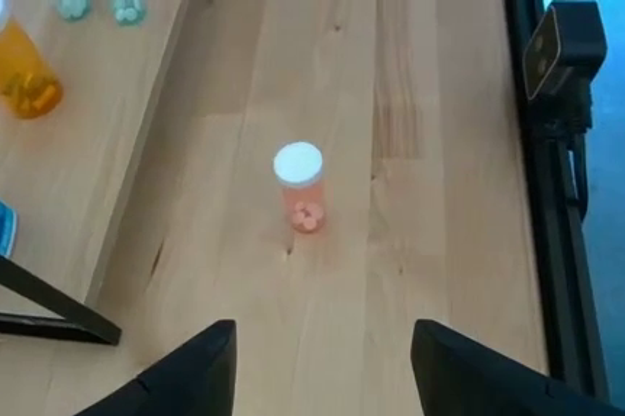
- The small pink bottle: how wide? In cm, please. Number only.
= 2
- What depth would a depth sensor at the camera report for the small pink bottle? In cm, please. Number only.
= 25
